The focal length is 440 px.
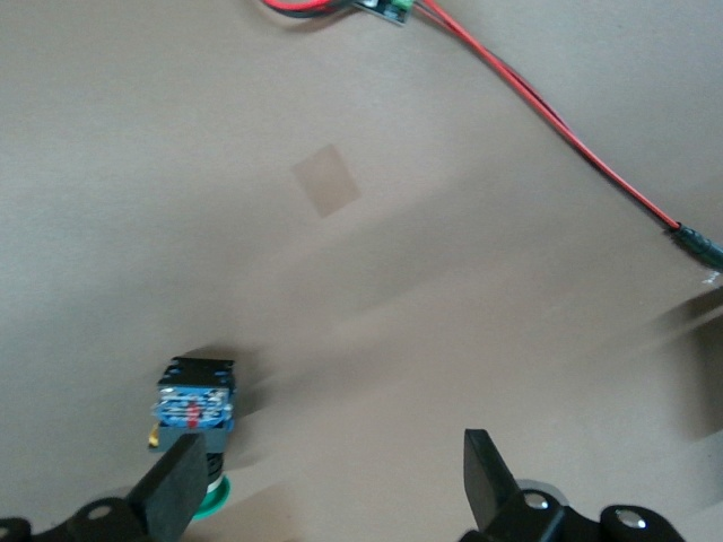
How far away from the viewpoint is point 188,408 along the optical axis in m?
0.214

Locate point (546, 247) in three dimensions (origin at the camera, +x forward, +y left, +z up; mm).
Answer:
(247, -102, 16)

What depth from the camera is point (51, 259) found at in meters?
0.208

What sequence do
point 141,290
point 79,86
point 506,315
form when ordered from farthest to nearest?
point 506,315 → point 141,290 → point 79,86

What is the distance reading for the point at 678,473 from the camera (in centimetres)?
32.2

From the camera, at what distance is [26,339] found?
0.218m

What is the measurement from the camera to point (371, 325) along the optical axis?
245 mm

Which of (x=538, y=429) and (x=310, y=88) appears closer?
(x=310, y=88)

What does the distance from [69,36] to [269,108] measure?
0.085 m

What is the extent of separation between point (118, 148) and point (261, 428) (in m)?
0.167

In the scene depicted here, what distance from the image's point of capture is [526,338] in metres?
0.264

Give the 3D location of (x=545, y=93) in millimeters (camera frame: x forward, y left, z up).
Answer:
(219, -91, 92)

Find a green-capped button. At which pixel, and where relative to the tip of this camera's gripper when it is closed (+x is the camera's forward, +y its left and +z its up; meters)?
[194, 411], offset (0.051, 0.074, -0.005)

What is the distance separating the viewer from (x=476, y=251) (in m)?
0.241

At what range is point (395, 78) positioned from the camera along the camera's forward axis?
207 mm

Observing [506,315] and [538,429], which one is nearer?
[506,315]

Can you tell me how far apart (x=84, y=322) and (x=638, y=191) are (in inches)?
12.05

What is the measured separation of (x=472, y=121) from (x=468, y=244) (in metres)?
0.064
